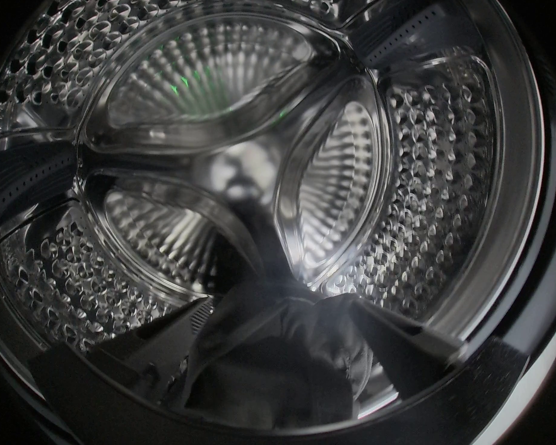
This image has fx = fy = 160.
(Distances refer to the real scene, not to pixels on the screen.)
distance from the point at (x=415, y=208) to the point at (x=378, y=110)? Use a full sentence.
The Euclidean distance from the point at (x=415, y=208) to the point at (x=378, y=110) measures 15.8 cm.

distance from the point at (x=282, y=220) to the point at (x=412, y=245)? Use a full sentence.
The Euclidean distance from the point at (x=282, y=220) to the point at (x=412, y=245) measures 19.7 cm.

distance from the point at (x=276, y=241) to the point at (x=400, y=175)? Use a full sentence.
The Euclidean distance from the point at (x=276, y=241) to the point at (x=400, y=175) measures 22.3 cm.

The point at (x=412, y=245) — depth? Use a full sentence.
The camera sees the point at (x=412, y=245) at a depth of 18.6 cm.

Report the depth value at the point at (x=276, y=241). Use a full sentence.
The camera sees the point at (x=276, y=241) at a depth of 21.6 cm.

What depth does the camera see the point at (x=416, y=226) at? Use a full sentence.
The distance from the camera to the point at (x=416, y=226) is 18.4 cm.

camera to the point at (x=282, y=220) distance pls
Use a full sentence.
The depth of the point at (x=282, y=220) is 21.1 cm.

